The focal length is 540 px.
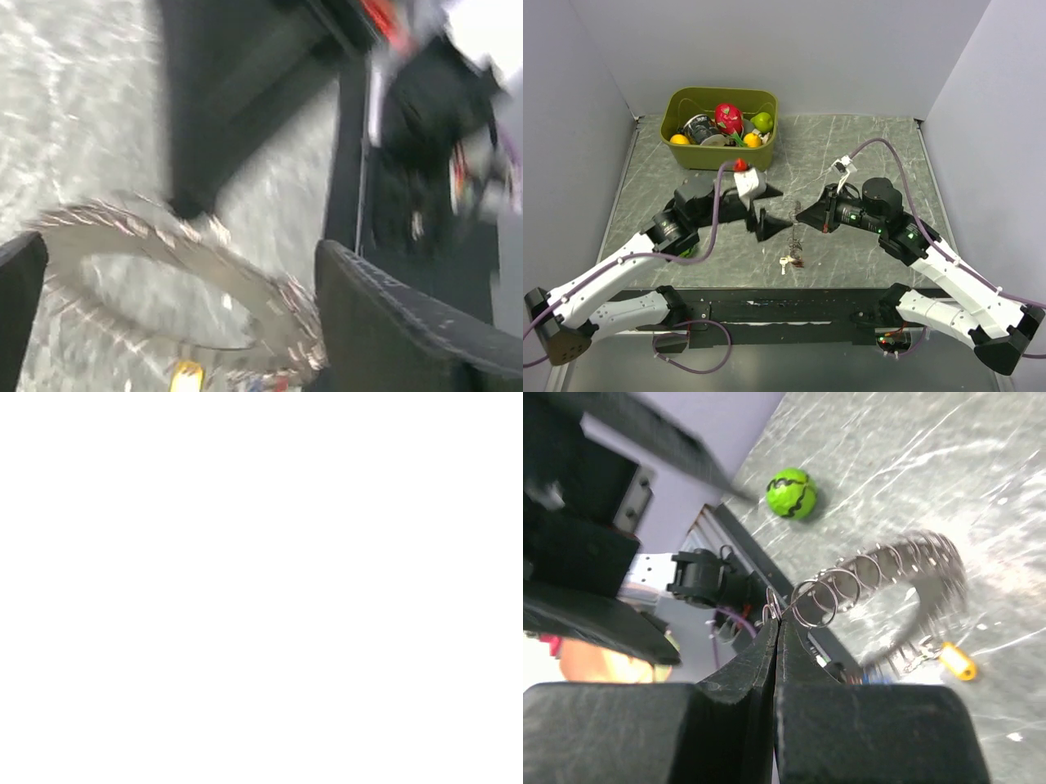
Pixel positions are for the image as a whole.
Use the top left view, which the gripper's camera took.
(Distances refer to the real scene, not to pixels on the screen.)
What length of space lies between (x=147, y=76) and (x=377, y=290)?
0.538 meters

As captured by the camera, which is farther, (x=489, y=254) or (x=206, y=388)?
(x=489, y=254)

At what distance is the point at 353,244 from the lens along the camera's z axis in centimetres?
51.6

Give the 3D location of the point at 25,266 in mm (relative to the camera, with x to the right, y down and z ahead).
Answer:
(-60, 18, 130)

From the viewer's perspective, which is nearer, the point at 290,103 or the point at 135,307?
the point at 290,103

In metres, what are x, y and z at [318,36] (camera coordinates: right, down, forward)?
(0.018, -0.052, 0.174)

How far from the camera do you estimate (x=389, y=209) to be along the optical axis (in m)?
0.522

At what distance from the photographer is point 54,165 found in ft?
1.707

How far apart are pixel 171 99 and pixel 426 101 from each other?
0.323 metres

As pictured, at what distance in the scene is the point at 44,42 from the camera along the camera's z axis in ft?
2.011

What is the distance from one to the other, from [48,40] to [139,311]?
0.366 m

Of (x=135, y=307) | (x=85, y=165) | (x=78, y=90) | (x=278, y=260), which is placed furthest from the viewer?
(x=78, y=90)

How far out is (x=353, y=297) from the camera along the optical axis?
0.385 feet

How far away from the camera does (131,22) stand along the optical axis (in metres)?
0.648

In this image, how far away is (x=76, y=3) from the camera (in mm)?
659

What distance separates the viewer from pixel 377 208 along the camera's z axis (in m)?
0.525

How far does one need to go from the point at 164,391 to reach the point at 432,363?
0.376 metres
